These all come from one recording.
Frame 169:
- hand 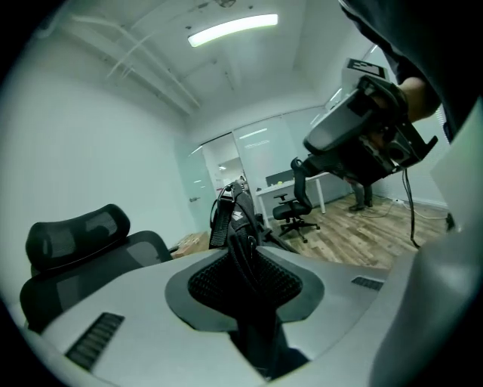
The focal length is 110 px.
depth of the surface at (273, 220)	2.62 m
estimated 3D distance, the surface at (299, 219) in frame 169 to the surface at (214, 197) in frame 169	2.19 m
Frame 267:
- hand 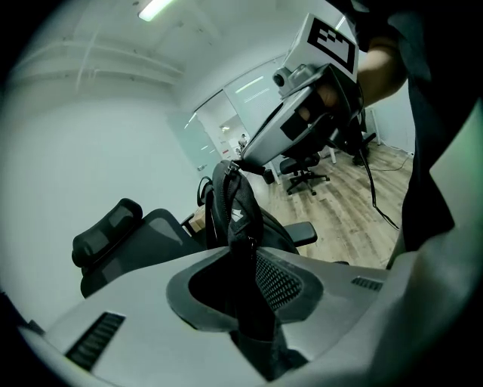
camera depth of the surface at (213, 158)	2.79 m
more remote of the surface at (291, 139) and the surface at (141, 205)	the surface at (141, 205)
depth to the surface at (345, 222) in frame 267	0.91 m
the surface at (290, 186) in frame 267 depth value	1.85 m
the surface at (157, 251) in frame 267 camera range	0.37 m
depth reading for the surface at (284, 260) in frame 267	0.08 m
